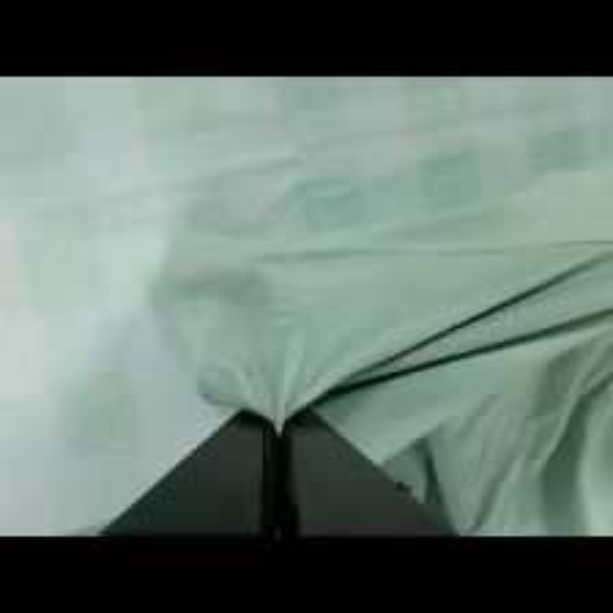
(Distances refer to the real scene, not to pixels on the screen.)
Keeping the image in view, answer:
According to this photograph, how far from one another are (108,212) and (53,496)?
15.5 cm

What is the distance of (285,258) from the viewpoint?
0.381 meters

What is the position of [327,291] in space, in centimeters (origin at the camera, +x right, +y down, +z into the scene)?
(2.5, -1.5, 39.0)

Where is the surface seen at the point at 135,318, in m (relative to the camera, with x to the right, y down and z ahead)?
(-0.082, 0.001, 0.360)

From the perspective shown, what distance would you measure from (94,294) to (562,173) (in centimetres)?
29.9

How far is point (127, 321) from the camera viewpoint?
0.359 meters

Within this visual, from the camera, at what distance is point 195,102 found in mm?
368

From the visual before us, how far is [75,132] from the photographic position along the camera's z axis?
353 mm

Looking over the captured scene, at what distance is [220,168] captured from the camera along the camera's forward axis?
37.1 centimetres

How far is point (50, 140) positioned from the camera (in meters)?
0.351

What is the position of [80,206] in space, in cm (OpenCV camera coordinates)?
(-11.0, -5.9, 35.3)

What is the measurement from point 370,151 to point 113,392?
8.02 inches

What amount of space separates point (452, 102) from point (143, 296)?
0.222m

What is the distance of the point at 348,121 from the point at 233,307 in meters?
0.130

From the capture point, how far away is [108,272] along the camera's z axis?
0.356 metres

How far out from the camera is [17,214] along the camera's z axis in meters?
0.346

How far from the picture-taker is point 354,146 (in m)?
0.389

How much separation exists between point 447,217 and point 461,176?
27mm
